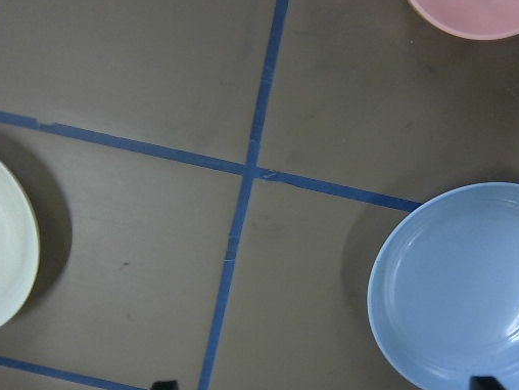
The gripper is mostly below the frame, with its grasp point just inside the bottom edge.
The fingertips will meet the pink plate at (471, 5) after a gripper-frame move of 13.1 centimetres right, 19.8 centimetres up and 23.0 centimetres forward.
